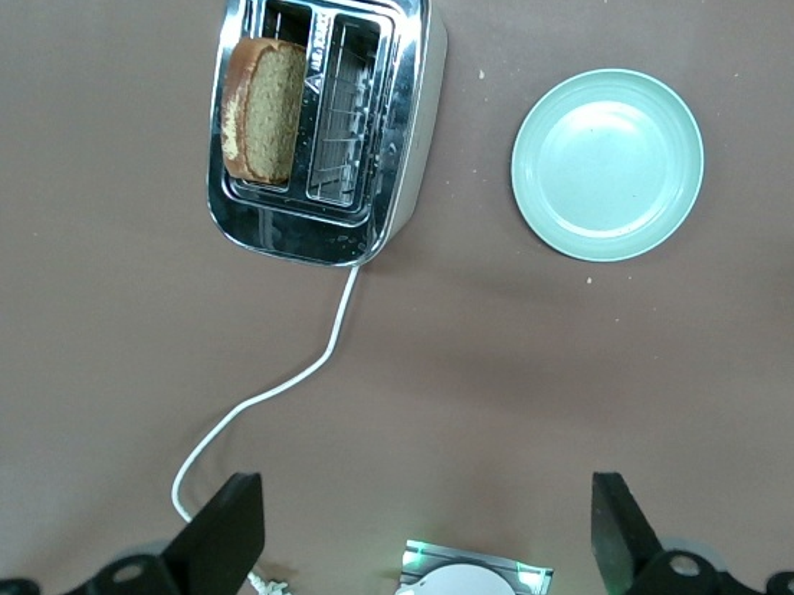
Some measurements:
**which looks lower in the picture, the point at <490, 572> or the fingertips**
The point at <490, 572>

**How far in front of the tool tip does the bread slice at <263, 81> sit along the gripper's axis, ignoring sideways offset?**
10 inches

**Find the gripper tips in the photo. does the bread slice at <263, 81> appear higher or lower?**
Higher

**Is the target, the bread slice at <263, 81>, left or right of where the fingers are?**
Left

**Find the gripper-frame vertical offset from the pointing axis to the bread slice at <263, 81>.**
Up by 7 inches

